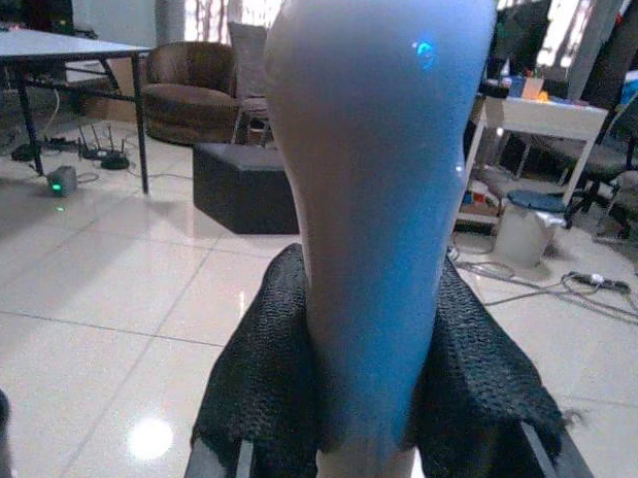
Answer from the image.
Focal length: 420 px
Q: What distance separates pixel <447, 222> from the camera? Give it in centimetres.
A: Looks like 5.6 cm.
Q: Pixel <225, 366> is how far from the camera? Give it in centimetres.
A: Pixel <225, 366> sits about 6.2 cm away.
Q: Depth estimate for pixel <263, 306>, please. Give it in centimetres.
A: I'd say 6.9 cm.
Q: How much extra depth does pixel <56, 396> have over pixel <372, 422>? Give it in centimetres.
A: Around 85.3 cm deeper.
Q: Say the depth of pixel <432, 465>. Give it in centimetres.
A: The camera is 6.6 cm from pixel <432, 465>.
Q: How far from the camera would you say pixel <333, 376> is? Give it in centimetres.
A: 6.2 cm.
